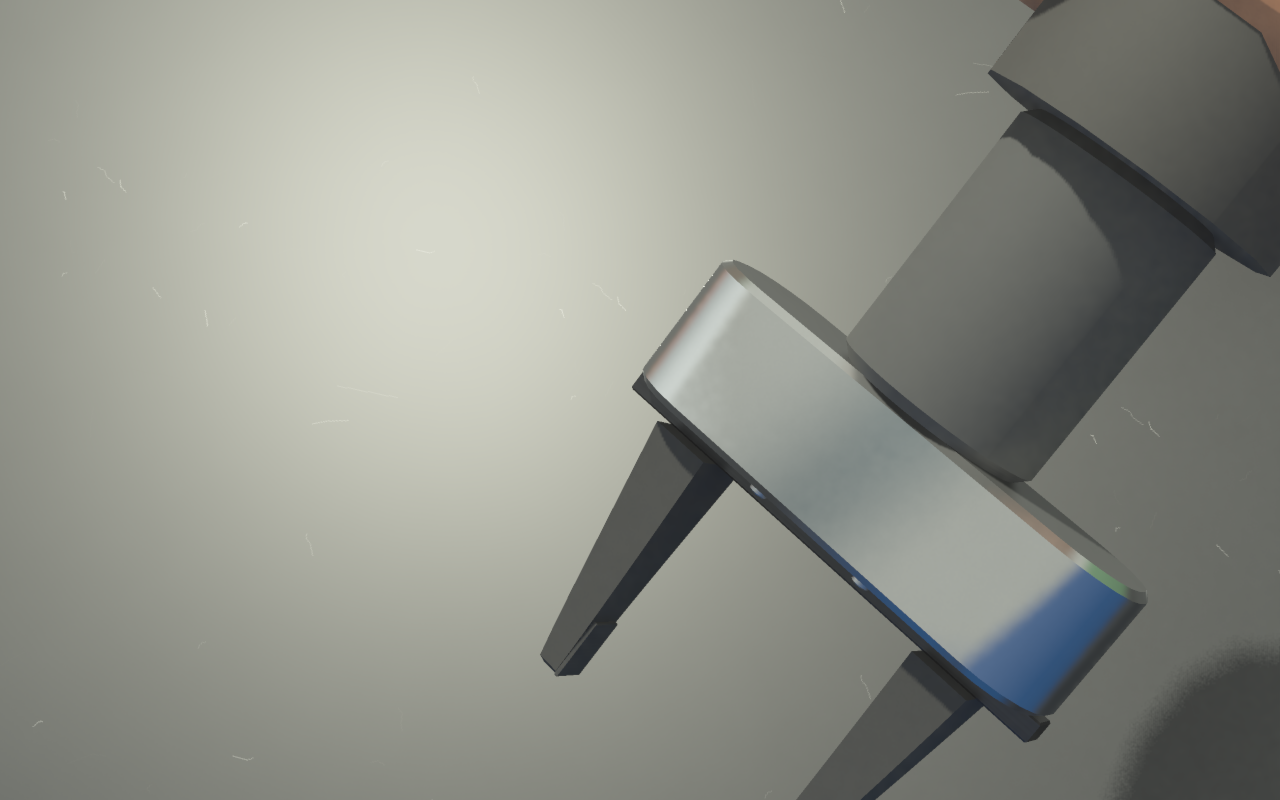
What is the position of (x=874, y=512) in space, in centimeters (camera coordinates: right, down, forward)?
(5.4, 2.6, 40.0)

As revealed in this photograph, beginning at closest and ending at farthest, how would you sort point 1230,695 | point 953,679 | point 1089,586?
point 1089,586 → point 953,679 → point 1230,695

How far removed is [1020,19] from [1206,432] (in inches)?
7.69

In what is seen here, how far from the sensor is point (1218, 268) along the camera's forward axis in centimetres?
67.6

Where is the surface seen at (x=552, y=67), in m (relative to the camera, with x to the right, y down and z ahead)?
(-0.036, -0.137, 0.715)

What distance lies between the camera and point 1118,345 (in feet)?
1.291

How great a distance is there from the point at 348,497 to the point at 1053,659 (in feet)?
1.058

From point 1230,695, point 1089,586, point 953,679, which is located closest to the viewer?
point 1089,586

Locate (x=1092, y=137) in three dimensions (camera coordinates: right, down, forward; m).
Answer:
(0.099, -0.057, 0.379)

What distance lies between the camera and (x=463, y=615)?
2.031 ft

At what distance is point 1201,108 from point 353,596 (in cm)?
36.5

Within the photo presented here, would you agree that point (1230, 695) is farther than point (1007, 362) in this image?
Yes

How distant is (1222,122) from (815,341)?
0.104 metres

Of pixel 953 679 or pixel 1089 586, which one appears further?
pixel 953 679

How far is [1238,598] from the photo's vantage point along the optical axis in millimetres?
621

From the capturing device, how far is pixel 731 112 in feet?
2.316

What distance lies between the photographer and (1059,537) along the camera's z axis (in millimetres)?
382

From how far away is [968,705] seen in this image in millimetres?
404

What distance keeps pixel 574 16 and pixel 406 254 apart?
0.130 m

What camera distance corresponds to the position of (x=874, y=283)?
0.674 meters

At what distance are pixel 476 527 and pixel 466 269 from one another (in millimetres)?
107

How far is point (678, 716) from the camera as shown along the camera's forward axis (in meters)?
0.604

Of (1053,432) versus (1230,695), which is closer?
(1053,432)
